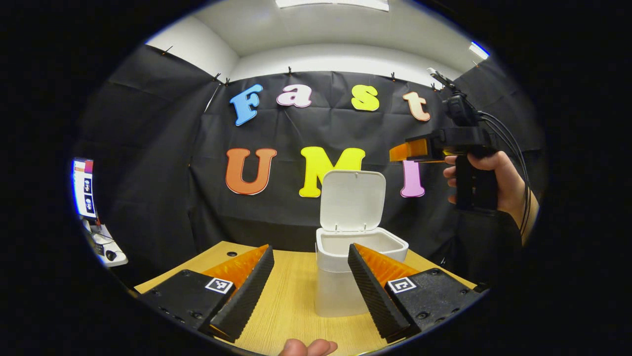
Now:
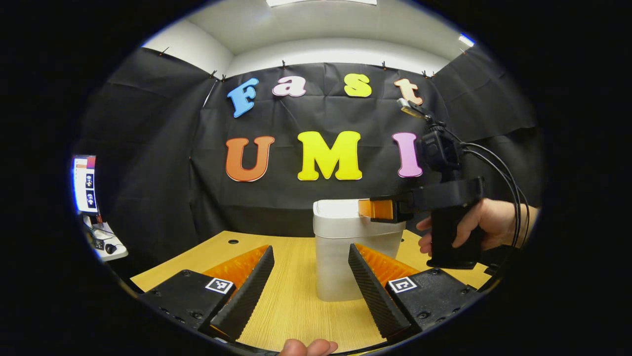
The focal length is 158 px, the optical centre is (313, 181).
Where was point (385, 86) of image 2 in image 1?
[394, 99]
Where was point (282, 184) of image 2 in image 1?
[283, 199]
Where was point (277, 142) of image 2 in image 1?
[279, 155]
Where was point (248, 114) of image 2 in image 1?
[250, 123]
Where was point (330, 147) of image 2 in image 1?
[333, 164]
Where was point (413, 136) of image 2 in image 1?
hidden
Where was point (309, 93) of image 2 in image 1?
[315, 104]
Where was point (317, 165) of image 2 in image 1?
[319, 182]
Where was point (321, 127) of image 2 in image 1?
[325, 142]
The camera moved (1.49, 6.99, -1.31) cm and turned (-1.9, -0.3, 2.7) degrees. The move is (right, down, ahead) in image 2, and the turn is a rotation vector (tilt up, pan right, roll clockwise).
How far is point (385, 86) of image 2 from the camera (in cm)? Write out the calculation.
Match in image 1: (394, 99)
Lens distortion: too large to triangulate
Depth ≈ 81.6 cm
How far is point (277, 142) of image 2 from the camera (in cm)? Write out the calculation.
Match in image 1: (279, 155)
Lens distortion: too large to triangulate
Depth ≈ 81.3 cm
